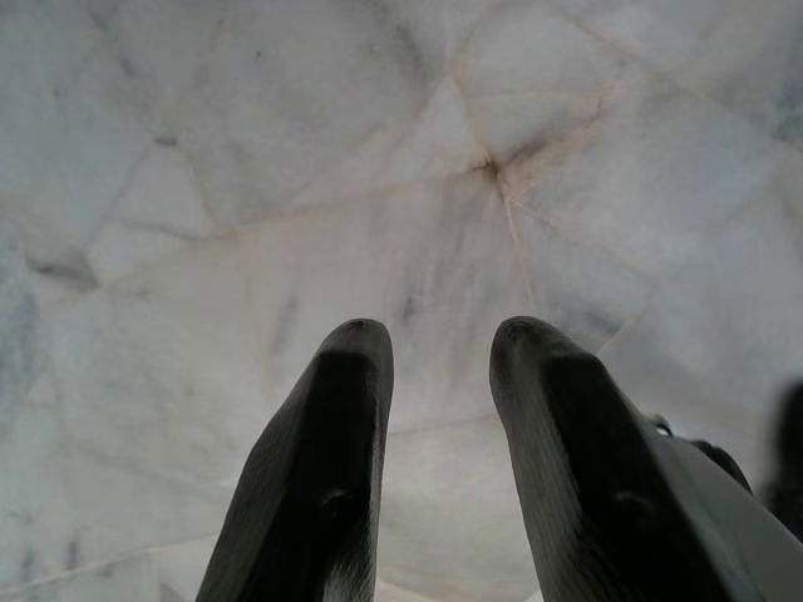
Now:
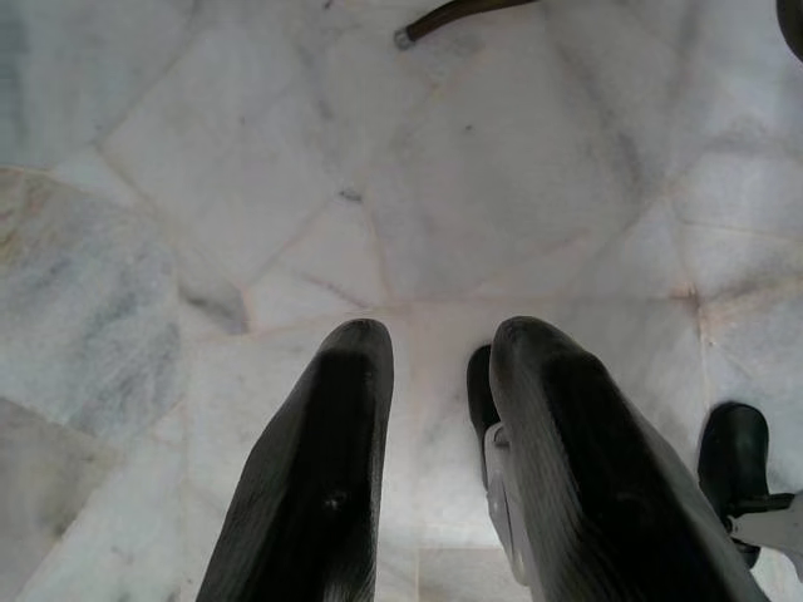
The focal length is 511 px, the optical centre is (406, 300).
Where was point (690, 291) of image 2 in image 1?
[487, 160]
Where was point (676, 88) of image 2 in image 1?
out of view
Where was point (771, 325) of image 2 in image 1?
[566, 176]
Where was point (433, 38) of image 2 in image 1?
out of view
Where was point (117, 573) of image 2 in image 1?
[20, 537]
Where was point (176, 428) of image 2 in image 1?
[49, 390]
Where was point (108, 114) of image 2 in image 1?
out of view
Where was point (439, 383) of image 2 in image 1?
[273, 295]
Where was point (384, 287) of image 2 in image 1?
[209, 218]
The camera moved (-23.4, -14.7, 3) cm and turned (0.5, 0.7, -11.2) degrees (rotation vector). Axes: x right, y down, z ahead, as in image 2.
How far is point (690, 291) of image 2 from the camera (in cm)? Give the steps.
Same point in image 1: (487, 160)
Lens distortion: small
Without the rotation = (487, 160) rotated by (-0.5, -0.7, 11.2) degrees = (506, 183)
Shift in x = 506 - 690 = -184 px
Pixels from centre = 506 - 406 = 100 px
Depth = (focal length * move right - pixels from centre * move ahead) / shift = (511 * (-23.4) - 100 * 3) / (-184) = (-11957.4 - 300) / (-184) = -12257.4 / (-184) = 66.6 cm
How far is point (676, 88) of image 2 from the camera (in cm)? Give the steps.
Same point in image 1: out of view, so can't triangulate
Estimated depth ~ 67.7 cm
